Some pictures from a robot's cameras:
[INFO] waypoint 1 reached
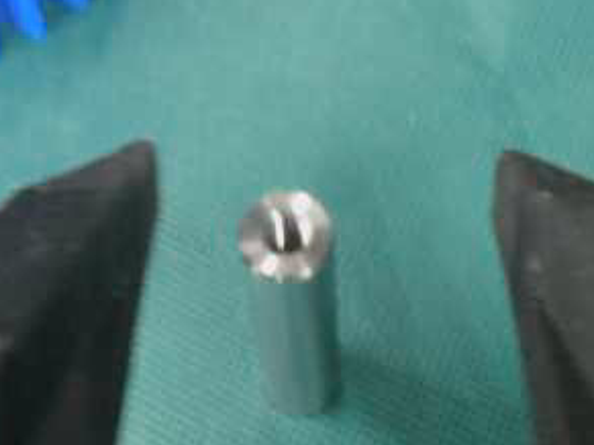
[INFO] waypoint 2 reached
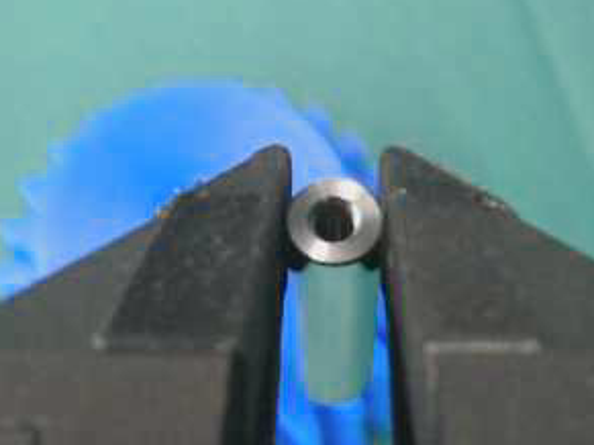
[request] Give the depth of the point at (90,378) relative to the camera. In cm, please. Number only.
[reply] 9.1
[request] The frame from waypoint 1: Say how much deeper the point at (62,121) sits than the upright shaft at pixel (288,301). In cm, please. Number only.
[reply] 5.9
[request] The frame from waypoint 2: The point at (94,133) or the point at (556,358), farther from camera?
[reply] point at (94,133)
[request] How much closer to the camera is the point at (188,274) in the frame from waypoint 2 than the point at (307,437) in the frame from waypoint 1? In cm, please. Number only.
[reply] 8.7
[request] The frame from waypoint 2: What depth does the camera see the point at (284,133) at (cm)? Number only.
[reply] 24.8
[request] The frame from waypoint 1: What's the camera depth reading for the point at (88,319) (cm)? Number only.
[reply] 12.8
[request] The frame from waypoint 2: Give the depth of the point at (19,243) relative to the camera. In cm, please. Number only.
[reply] 25.1
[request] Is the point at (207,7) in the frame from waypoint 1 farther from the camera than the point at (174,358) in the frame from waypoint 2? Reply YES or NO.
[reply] YES.
